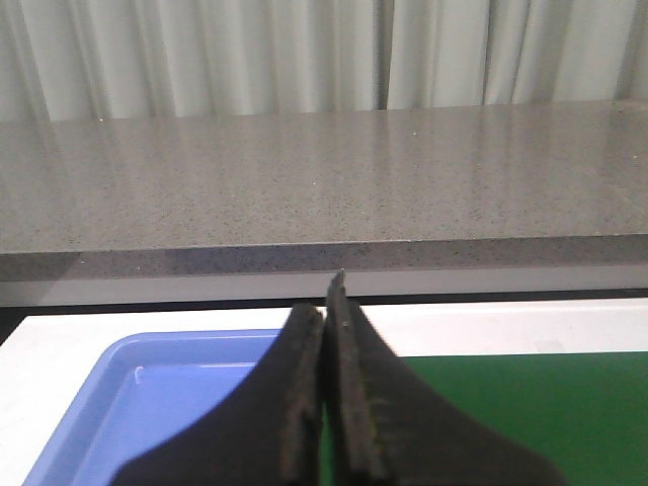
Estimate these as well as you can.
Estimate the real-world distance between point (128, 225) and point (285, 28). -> 62.9 cm
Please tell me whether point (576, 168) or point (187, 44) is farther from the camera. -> point (187, 44)
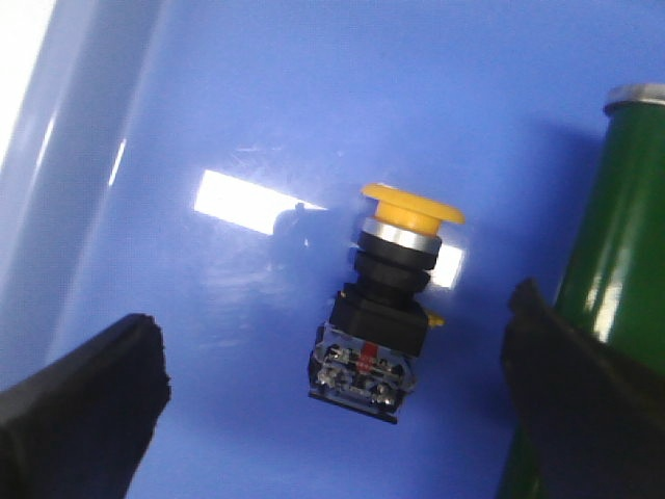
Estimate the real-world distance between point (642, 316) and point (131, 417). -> 12.1 cm
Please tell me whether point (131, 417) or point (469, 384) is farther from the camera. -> point (469, 384)
